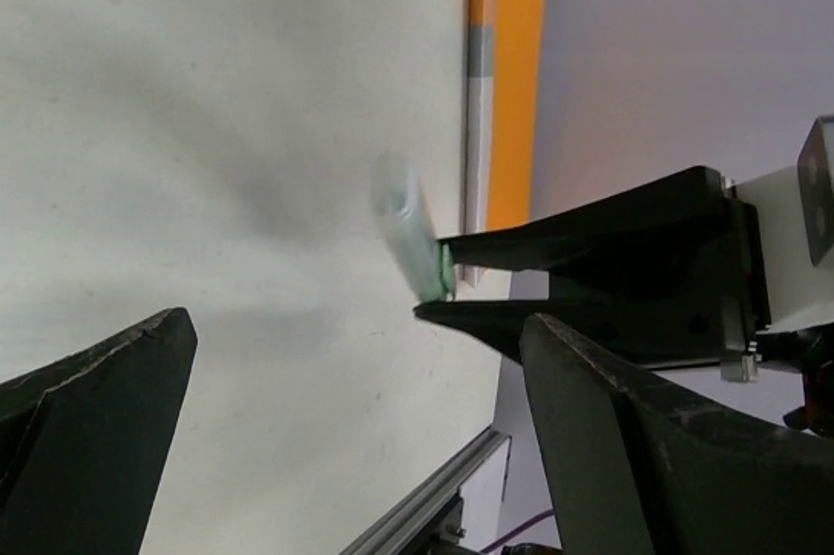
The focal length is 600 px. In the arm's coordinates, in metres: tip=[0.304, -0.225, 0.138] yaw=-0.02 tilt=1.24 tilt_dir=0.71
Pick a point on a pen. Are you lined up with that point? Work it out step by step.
Pen: pixel (413, 227)
Where the gripper would land if lowered straight down: (43, 278)
Offset right in the picture: about 0.081 m
Offset up in the picture: about 0.013 m
Picture right, in the arm's axes = (cos(yaw), sin(yaw)) = (cos(-0.02), sin(-0.02)) = (1.000, -0.020)
Picture up, in the arm's axes = (-sin(yaw), cos(yaw)) = (0.020, 1.000)
Move = offset right * picture right + offset up * picture up = 0.081 * (1.000, -0.020) + 0.013 * (0.020, 1.000) = (0.081, 0.011) m
Goal = tip + move = (0.304, -0.225) + (0.081, 0.011) = (0.385, -0.214) m
Length of the move = sqrt(0.081^2 + 0.011^2) = 0.082 m
Lined up (within 0.02 m)? 0.082 >= 0.02, so no
